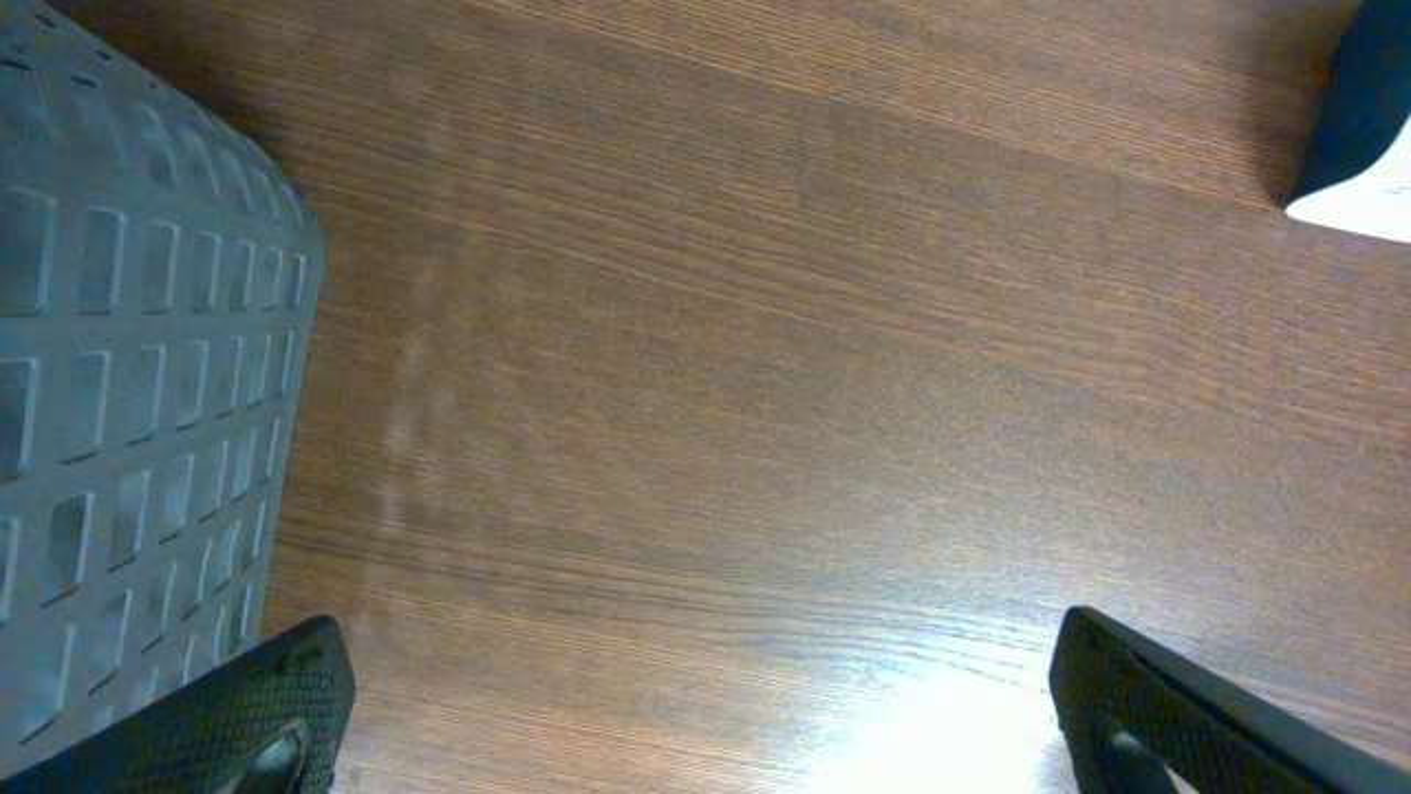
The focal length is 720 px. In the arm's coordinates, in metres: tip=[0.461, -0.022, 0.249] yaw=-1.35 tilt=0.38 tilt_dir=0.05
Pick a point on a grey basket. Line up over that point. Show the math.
Grey basket: pixel (159, 228)
Spot straight below the gripper: (671, 421)
Error right in the picture ≈ -0.146 m
Error up in the picture ≈ 0.071 m
Picture right, in the arm's axes = (cos(yaw), sin(yaw)) = (cos(-1.35), sin(-1.35)) = (0.219, -0.976)
Picture up, in the arm's axes = (-sin(yaw), cos(yaw)) = (0.976, 0.219)
Move = error right × picture right + error up × picture up = -0.146 × (0.219, -0.976) + 0.071 × (0.976, 0.219) = (0.037, 0.158) m
New position = tip + move = (0.461, -0.022) + (0.037, 0.158) = (0.498, 0.136) m
Distance to move = √(0.037² + 0.158²) = 0.162 m
Already lined up (within 0.02 m)? 0.162 ≥ 0.02, so no
